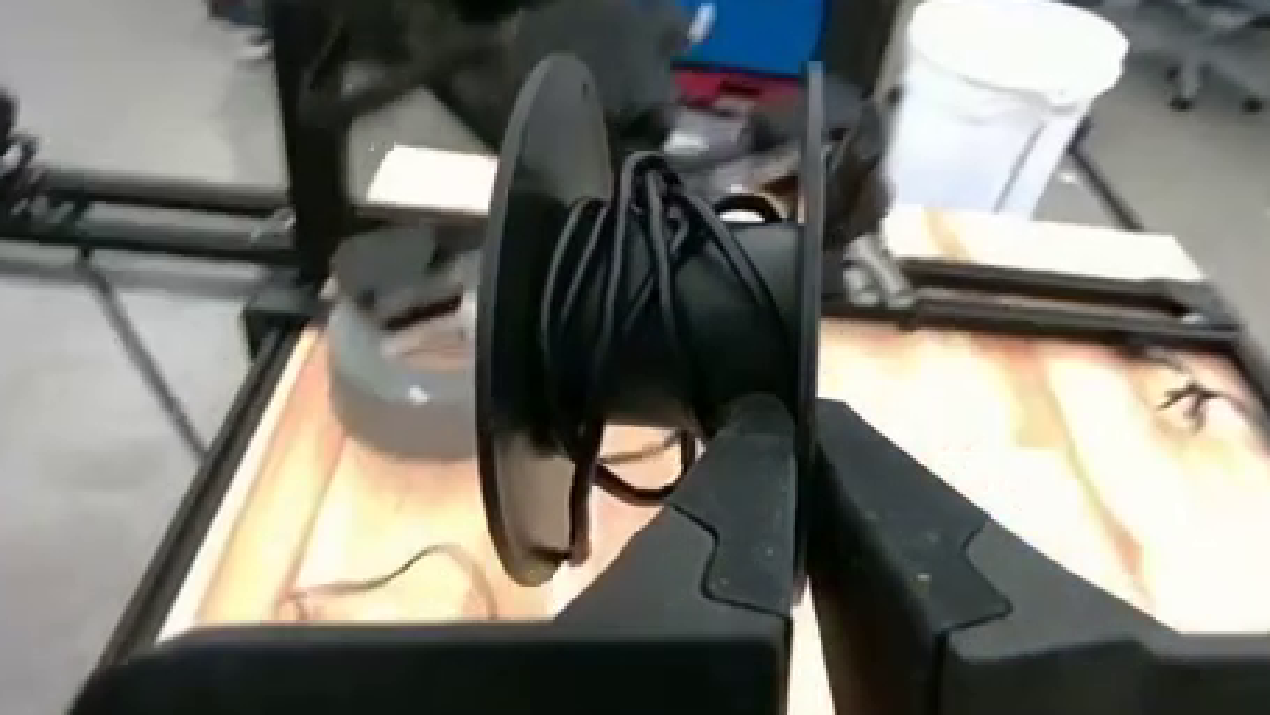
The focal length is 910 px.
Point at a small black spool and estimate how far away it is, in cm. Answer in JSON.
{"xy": [674, 384], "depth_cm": 12.5}
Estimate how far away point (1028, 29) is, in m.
1.859
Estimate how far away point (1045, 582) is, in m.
0.064
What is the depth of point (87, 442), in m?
1.420
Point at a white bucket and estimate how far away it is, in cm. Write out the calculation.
Position in the image: (1017, 60)
Edge pixels: (903, 90), (1080, 118)
Size in the image = sqrt((1080 - 903)^2 + (118 - 90)^2) = 179 px
True size ≈ 36.7 cm
Depth = focal length * true size / size in the image = 910 * 36.7 / 179 = 186.6 cm
